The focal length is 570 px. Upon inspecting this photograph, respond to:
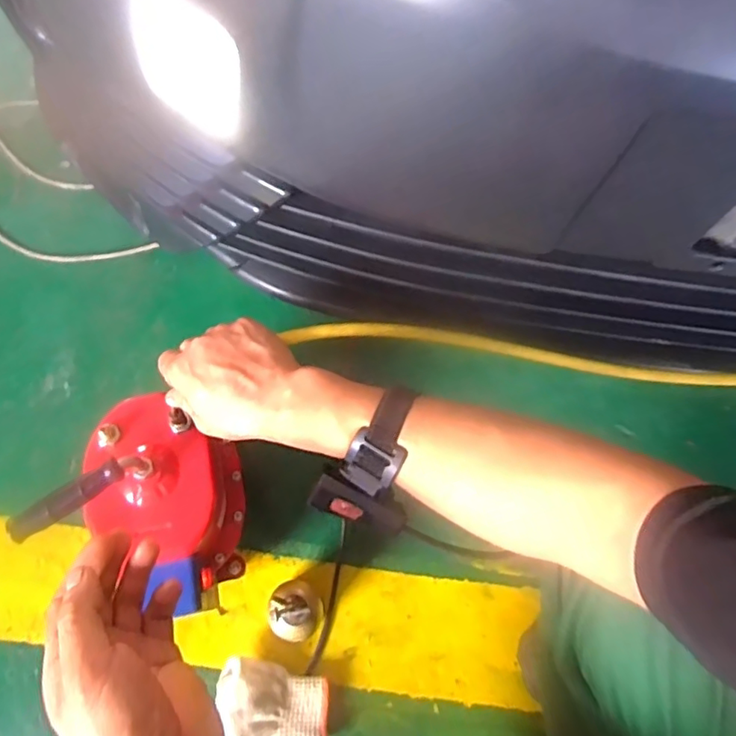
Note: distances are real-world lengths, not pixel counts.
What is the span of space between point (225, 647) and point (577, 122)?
645 mm

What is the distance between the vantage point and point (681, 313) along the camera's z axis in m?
0.54

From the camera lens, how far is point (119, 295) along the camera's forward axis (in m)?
0.80

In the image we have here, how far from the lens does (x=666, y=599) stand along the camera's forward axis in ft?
1.01

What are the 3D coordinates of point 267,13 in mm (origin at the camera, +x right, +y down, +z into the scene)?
(-64, -218, 331)

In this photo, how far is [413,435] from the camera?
0.39 metres

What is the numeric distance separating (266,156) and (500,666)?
24.36 inches

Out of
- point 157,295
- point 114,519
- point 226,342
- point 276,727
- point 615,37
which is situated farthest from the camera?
point 157,295

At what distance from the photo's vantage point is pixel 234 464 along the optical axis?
0.62m

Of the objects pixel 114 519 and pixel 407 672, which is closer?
pixel 114 519

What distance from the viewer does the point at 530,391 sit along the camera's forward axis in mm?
819

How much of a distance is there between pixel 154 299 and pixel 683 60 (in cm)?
68.3

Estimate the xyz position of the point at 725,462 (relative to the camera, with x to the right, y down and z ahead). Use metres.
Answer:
(0.465, 0.120, 0.834)

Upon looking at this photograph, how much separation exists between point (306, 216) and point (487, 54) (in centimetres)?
22.0

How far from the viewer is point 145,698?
27.9cm

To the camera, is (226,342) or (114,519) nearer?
(226,342)

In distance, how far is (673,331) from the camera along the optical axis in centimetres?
56.2

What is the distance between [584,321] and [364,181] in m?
0.27

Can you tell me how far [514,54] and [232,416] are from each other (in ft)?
0.95

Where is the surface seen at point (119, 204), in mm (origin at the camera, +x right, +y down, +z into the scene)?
(-295, -193, 629)

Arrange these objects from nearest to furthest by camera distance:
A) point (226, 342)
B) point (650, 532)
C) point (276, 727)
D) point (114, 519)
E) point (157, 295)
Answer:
point (650, 532) → point (226, 342) → point (114, 519) → point (276, 727) → point (157, 295)

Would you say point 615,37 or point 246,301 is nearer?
point 615,37

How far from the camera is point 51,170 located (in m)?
0.92
